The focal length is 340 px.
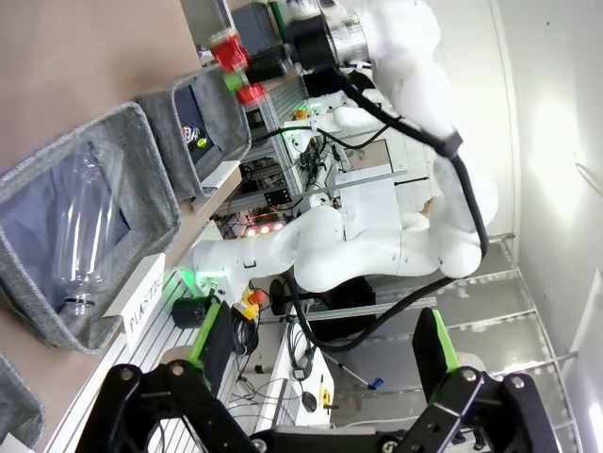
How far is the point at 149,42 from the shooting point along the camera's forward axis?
1.996 ft

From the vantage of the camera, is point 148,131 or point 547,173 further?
point 547,173

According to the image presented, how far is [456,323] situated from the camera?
9.017 ft

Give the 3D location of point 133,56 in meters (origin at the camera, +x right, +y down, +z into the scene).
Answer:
(-0.334, -0.347, 0.559)

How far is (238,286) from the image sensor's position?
912 mm

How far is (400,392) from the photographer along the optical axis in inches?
97.41

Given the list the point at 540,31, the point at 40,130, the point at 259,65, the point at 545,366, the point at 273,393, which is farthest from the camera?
the point at 545,366

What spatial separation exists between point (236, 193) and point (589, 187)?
2317 mm

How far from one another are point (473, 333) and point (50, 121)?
306.6 centimetres

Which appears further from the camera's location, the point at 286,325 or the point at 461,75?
the point at 461,75

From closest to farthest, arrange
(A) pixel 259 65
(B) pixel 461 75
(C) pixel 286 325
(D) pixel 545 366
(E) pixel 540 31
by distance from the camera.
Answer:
(A) pixel 259 65 < (C) pixel 286 325 < (E) pixel 540 31 < (D) pixel 545 366 < (B) pixel 461 75

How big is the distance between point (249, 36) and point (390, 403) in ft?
8.850

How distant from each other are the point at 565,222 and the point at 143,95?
2.697 m

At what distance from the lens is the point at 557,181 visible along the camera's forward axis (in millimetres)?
2051

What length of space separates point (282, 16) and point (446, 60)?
1.784 m

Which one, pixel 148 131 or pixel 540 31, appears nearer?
pixel 148 131

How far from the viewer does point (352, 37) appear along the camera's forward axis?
453 mm

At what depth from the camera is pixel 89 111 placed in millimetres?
455

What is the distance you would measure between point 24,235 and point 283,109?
5.817 feet

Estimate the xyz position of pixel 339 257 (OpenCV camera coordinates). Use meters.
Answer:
(0.085, 0.057, 0.757)

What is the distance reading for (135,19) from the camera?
0.561m

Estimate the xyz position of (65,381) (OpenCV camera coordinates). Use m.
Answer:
(-0.312, 0.199, 0.344)

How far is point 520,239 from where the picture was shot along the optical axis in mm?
3003
